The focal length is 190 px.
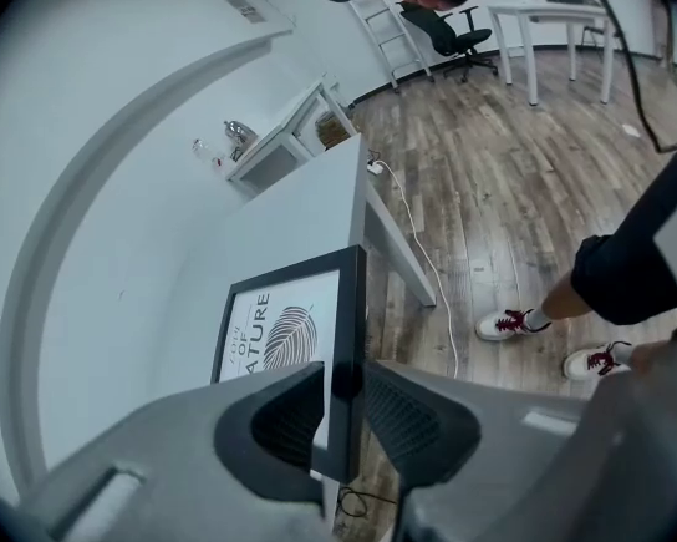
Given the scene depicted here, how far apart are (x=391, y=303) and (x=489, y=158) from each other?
103.7 centimetres

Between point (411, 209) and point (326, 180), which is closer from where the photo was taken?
point (326, 180)

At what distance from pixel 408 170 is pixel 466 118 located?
0.68 m

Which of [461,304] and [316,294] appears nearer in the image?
[316,294]

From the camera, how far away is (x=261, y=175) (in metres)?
1.23

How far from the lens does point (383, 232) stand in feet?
1.13

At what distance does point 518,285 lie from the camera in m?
0.57

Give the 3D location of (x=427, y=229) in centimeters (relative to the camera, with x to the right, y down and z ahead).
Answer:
(47.1, -22.1, 92.5)

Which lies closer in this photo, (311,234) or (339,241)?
(339,241)

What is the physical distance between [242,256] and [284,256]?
113 millimetres

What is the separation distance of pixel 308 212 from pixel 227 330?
163 millimetres

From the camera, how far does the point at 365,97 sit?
7.179 ft

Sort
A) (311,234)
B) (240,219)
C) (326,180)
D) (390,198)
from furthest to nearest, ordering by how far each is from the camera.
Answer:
(390,198) → (240,219) → (326,180) → (311,234)

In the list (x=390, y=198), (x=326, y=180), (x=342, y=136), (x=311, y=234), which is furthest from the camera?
(x=342, y=136)

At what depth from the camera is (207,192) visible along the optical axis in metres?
0.93

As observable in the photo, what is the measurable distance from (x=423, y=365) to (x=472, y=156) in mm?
1222

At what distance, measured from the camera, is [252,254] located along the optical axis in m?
0.24

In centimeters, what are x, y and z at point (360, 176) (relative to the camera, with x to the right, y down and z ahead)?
(2.3, -10.4, 19.2)

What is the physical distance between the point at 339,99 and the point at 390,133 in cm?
136.1

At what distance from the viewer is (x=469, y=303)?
682 millimetres

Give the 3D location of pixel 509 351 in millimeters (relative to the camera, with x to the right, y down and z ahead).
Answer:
(643, 308, 518)

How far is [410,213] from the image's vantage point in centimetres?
103.2

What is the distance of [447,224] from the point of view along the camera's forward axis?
865 millimetres
